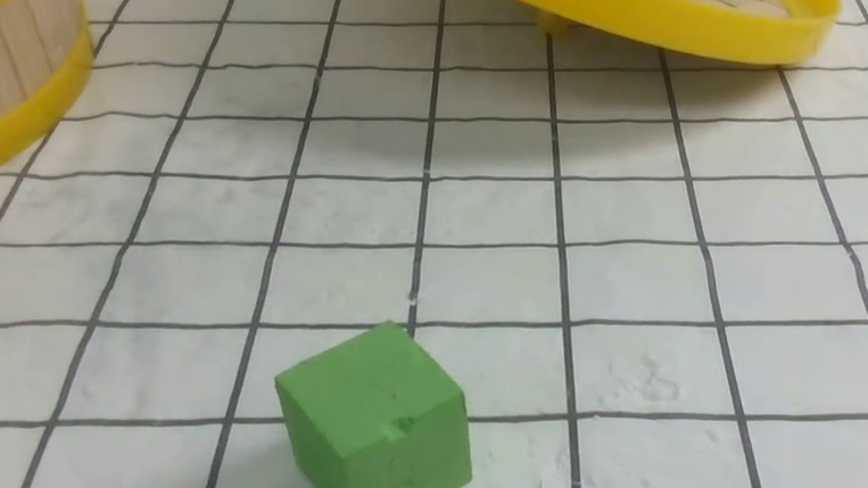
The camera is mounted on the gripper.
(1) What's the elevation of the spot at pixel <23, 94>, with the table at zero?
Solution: About 1.8 cm.
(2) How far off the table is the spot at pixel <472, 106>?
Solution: About 0.0 cm.
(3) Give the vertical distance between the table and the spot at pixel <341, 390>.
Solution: About 3.5 cm.
